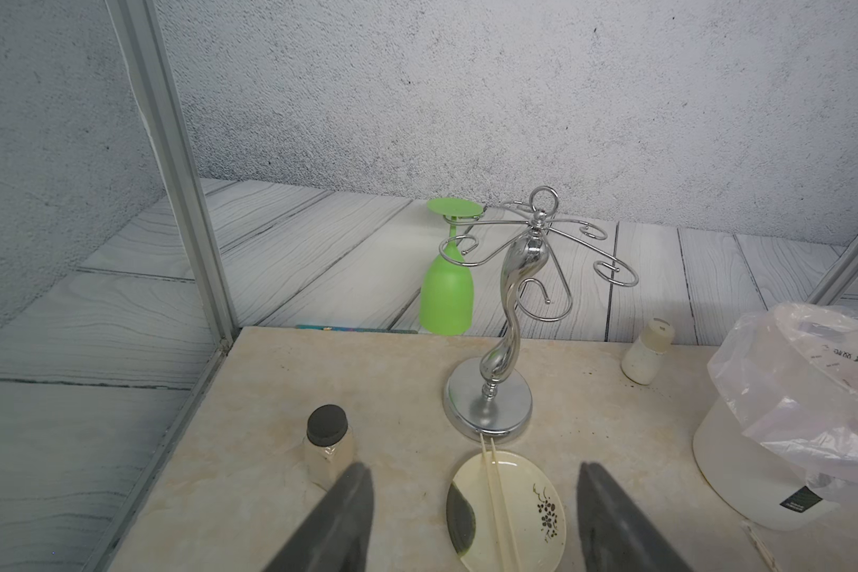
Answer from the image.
> Tell me whether the small bottle near (328, 443) is left or right of the end effector. Tell me briefly.
Left, as far as I can tell.
> would 110mm of forward travel leave the gripper short of the small bottle near (328, 443)
Yes or no?
Yes.
